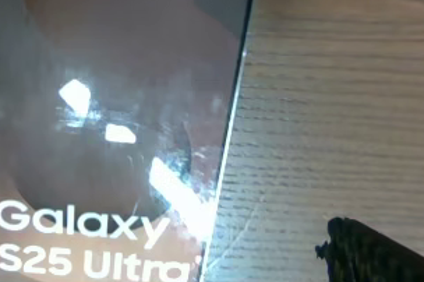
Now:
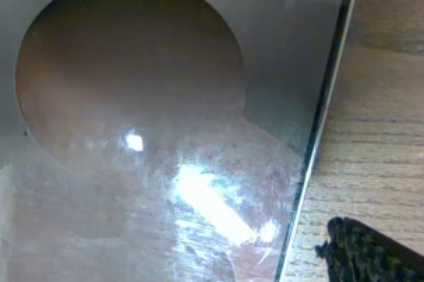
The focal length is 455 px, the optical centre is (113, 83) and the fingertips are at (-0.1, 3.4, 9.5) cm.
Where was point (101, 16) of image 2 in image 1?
out of view
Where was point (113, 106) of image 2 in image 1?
out of view
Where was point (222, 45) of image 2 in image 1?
out of view
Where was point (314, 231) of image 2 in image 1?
[254, 115]
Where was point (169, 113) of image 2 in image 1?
[139, 3]
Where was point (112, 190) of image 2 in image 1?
[96, 71]
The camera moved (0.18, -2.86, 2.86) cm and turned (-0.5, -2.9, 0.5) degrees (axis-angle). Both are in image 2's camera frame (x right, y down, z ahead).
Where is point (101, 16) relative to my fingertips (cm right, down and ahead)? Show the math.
Match in image 1: out of view, so can't triangulate
Depth by eye ~ 9.0 cm
Right of the camera = (x - centre x) * depth / focal length = (101 - 113) * 9.0 / 455 = -0.2 cm
Down from the camera = (y - centre y) * depth / focal length = (16 - 83) * 9.0 / 455 = -1.3 cm
Offset = (right, down, depth) - fingertips = (-0.2, -1.3, 9.0) - (-0.1, 3.4, 9.5) = (-0.1, -4.7, -0.5) cm
Between the fingers? no
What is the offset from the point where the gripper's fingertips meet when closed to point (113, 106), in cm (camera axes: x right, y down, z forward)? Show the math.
Match in image 1: out of view, so can't triangulate
Depth by eye ~ 9.6 cm
Right of the camera = (x - centre x) * depth / focal length = (113 - 113) * 9.6 / 455 = 0.0 cm
Down from the camera = (y - centre y) * depth / focal length = (106 - 83) * 9.6 / 455 = 0.5 cm
Offset = (right, down, depth) - fingertips = (0.0, 0.5, 9.6) - (-0.1, 3.4, 9.5) = (0.1, -2.9, 0.1) cm
Between the fingers? no
